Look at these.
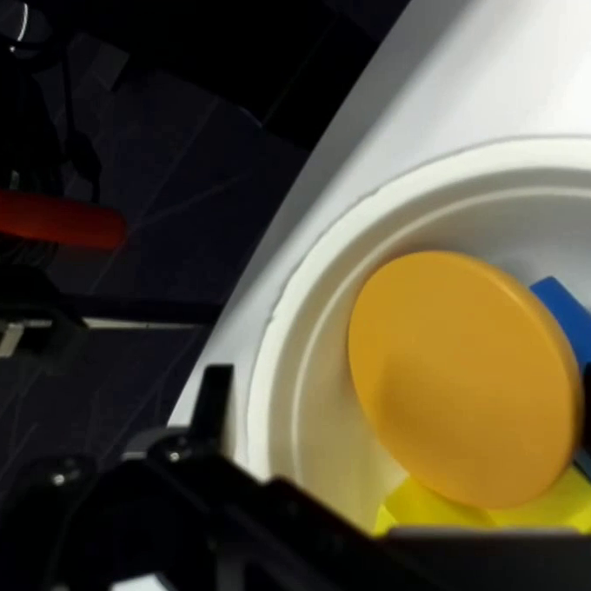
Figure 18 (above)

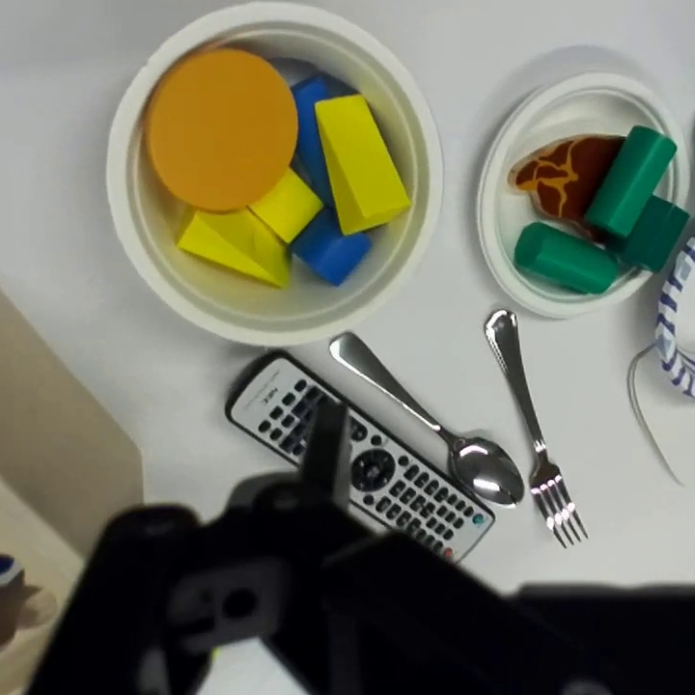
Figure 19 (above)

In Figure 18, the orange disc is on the right.
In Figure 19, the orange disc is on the left.
